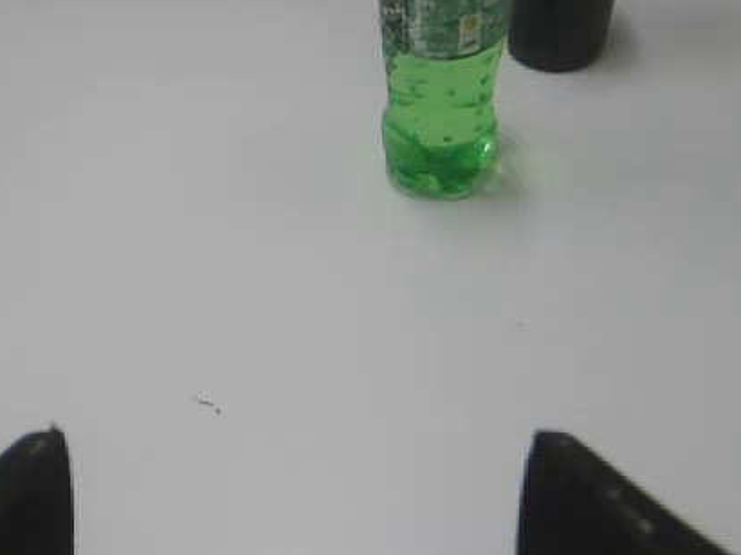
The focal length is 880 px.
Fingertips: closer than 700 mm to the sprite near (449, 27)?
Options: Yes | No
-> Yes
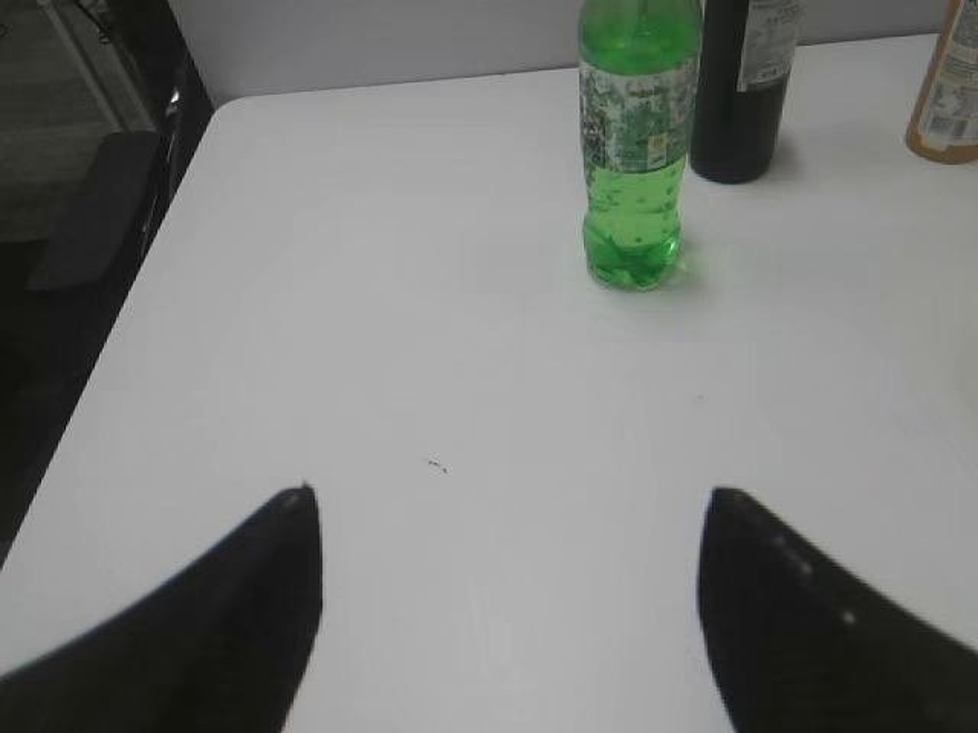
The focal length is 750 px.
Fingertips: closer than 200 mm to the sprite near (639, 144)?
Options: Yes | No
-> No
